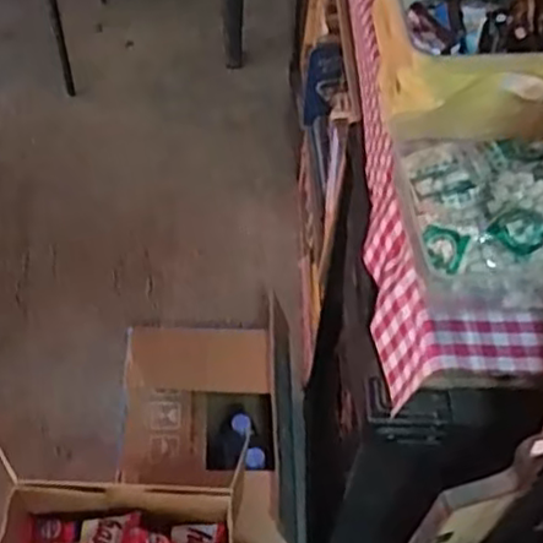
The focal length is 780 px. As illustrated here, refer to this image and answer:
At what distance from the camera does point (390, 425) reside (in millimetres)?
749

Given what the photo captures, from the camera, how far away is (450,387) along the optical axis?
0.750 m

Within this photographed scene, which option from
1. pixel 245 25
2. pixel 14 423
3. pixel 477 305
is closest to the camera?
pixel 477 305

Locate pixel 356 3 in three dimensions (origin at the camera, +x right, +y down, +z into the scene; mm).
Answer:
(109, -351, 1034)

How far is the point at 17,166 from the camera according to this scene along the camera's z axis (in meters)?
1.808

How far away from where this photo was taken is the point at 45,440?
1500mm

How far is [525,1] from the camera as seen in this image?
0.726 m

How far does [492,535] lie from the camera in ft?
2.456

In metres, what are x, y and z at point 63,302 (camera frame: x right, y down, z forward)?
(-0.454, 0.067, 1.662)

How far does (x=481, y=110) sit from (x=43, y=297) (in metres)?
1.167

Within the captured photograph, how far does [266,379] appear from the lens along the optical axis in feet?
4.162

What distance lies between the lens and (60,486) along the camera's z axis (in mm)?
881

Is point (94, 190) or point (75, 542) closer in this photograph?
point (75, 542)

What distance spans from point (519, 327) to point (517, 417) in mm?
122

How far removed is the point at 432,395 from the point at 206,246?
1.040m

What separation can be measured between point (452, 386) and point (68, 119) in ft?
4.680

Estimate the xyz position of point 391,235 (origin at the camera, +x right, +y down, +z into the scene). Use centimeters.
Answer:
(11.6, -3.4, 76.8)

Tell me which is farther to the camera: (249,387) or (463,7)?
(249,387)

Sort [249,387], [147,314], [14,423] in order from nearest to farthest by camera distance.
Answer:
[249,387], [14,423], [147,314]

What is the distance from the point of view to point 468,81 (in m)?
0.738

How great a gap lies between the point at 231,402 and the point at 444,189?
87.5 cm

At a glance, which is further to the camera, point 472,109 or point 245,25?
point 245,25

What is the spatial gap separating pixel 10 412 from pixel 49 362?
13.1 cm
